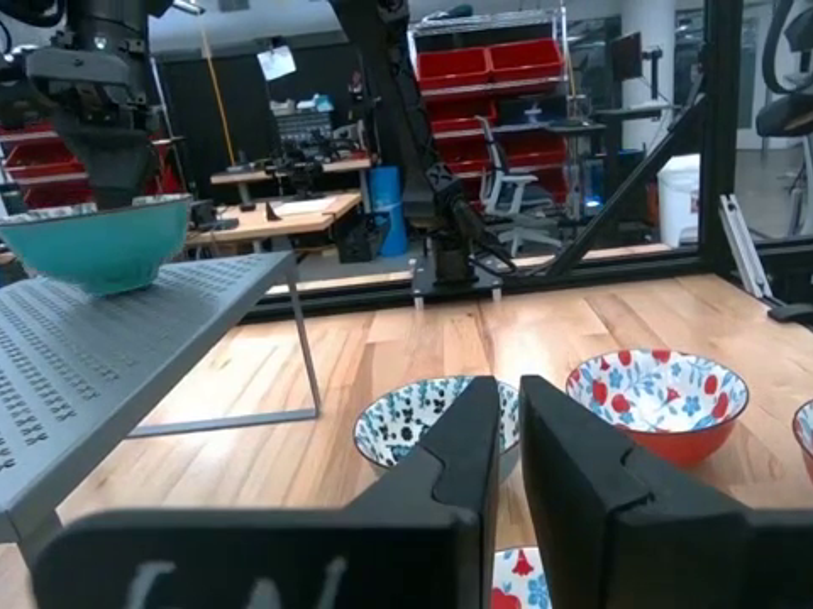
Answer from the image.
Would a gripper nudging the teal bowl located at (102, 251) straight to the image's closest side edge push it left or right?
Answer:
Left.
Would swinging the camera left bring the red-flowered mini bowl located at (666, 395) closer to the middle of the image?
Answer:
No.
